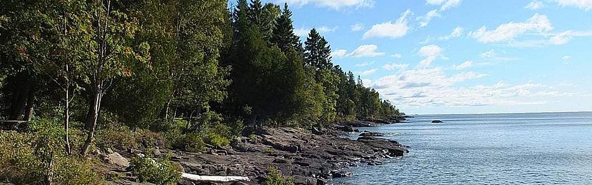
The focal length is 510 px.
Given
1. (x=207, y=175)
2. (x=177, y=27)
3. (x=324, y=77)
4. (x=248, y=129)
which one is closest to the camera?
(x=207, y=175)

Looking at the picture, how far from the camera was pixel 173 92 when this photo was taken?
107 feet

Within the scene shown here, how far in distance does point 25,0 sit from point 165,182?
836cm

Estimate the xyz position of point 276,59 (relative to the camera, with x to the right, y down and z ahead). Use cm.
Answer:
(-213, -352, 5405)

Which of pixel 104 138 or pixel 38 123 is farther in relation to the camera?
pixel 104 138

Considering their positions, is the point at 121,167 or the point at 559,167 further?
the point at 559,167

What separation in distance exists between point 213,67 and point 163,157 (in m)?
13.0

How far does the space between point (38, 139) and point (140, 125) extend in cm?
1534

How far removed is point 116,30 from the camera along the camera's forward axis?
15.3 meters

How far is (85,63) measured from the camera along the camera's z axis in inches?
578

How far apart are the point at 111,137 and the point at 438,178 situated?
20202 mm

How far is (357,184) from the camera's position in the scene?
2941 cm

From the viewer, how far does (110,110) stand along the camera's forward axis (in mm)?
24155

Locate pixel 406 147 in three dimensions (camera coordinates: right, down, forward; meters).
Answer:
(12.18, 6.09, 56.14)

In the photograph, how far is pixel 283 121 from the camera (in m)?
57.5

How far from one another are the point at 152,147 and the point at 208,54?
1262cm

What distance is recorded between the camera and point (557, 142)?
66991 millimetres

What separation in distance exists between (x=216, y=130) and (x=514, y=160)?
2561 centimetres

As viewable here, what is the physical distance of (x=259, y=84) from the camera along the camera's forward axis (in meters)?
52.6

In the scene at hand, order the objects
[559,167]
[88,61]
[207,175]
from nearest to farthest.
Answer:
[88,61] → [207,175] → [559,167]

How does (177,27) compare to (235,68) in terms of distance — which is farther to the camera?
(235,68)

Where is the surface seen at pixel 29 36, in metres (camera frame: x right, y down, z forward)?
(-9.24, -1.93, 17.55)

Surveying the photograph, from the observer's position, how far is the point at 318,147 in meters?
46.8
